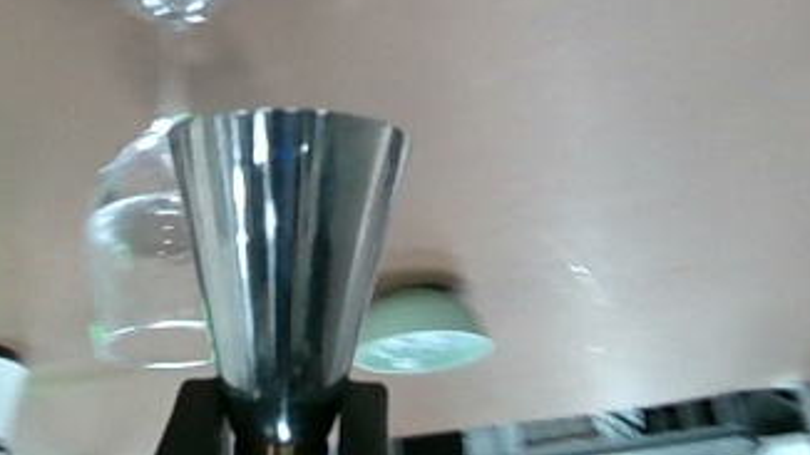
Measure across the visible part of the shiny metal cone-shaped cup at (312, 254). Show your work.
Actual span ~ 4.3 cm
Edge pixels: (281, 109), (340, 386)
Span in the image = sqrt((340 - 281)**2 + (386 - 109)**2) = 283 px
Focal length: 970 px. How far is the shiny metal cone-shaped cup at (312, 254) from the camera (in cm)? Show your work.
Distance = focal length * actual span / span in the image = 970 * 4.3 / 283 = 14.7 cm
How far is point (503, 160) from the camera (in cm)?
72.7
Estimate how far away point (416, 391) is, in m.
1.325
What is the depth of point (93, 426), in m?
1.336
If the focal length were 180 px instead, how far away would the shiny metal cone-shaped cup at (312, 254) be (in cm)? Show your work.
Distance = focal length * actual span / span in the image = 180 * 4.3 / 283 = 2.7 cm
